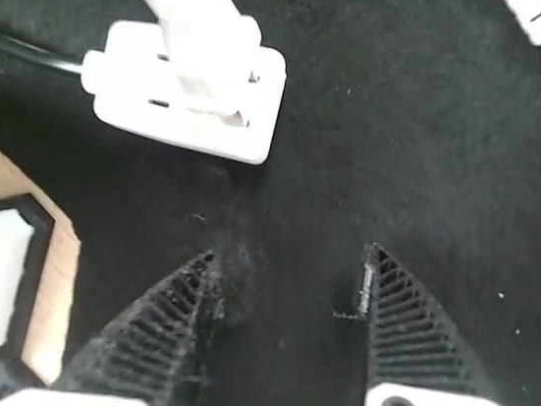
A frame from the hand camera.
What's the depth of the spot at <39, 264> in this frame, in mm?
152 mm
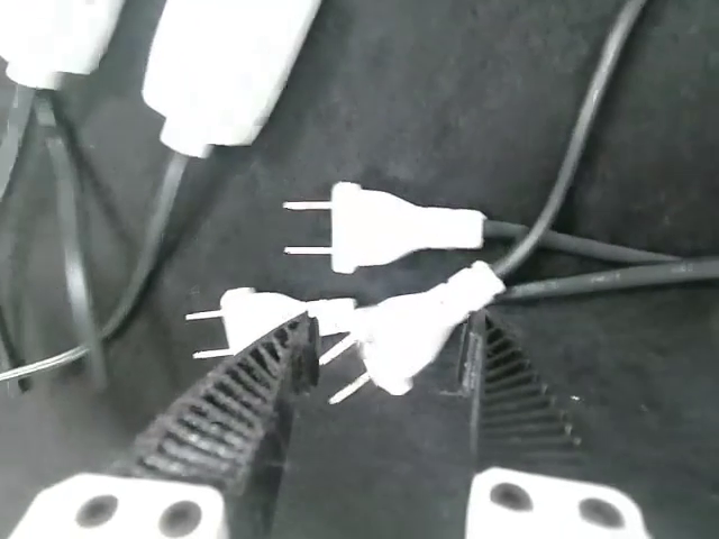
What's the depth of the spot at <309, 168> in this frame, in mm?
153 mm
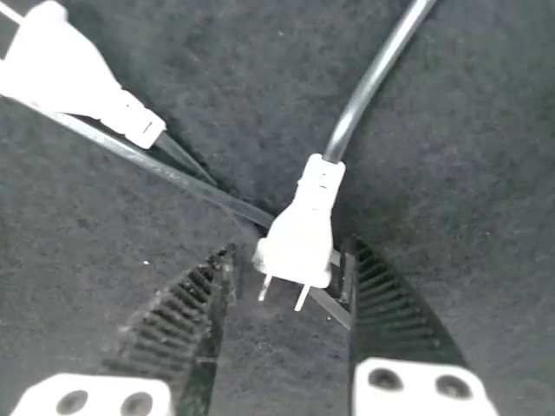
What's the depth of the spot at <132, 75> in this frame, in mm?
108 mm
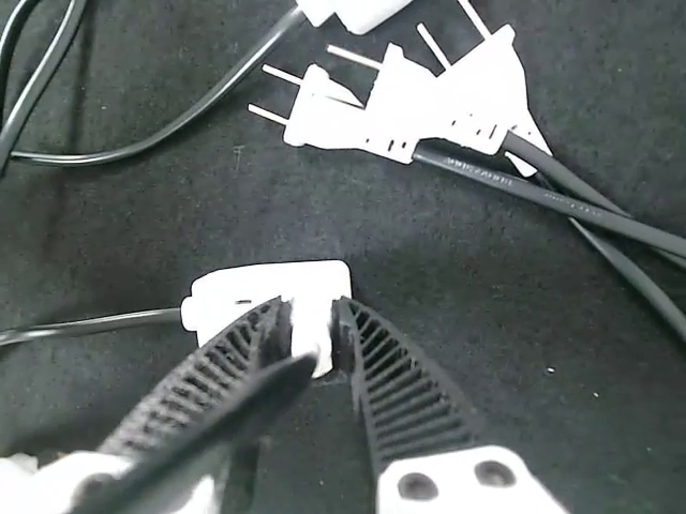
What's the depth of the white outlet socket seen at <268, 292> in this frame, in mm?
144 mm
